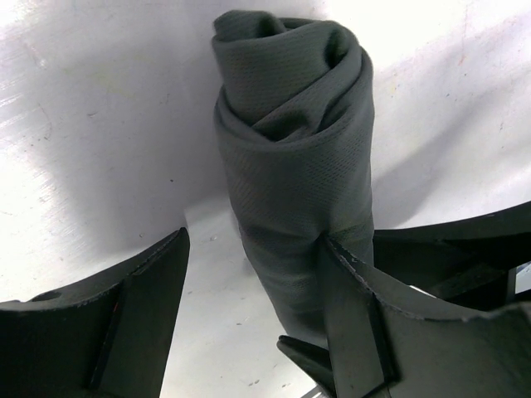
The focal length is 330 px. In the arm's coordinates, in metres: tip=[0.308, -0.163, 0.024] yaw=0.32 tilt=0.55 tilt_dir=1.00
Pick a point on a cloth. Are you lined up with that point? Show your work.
Cloth: at (294, 114)
Spot straight below the gripper: (251, 239)
Error right in the image ~ 0.009 m
Error up in the image ~ 0.061 m
Image right, in the arm's axes = (cos(yaw), sin(yaw)) = (cos(0.32), sin(0.32)) = (0.949, 0.315)
Image up, in the arm's axes = (-sin(yaw), cos(yaw)) = (-0.315, 0.949)
Move = error right * image right + error up * image up = 0.009 * (0.949, 0.315) + 0.061 * (-0.315, 0.949) = (-0.011, 0.061) m
Goal = tip + move = (0.308, -0.163) + (-0.011, 0.061) = (0.297, -0.102) m
Length of the move = sqrt((-0.011)**2 + 0.061**2) = 0.062 m
Lined up (within 0.02 m)? 0.062 >= 0.02, so no
